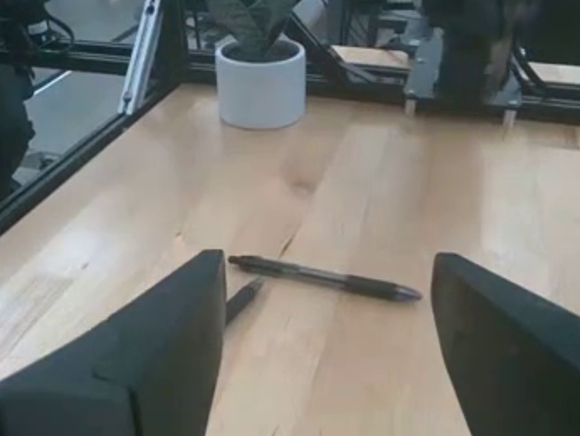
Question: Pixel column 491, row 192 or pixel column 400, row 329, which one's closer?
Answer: pixel column 400, row 329

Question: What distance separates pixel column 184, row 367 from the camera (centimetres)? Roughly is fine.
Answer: 7

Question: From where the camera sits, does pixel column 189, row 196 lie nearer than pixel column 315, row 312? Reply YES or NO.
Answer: NO

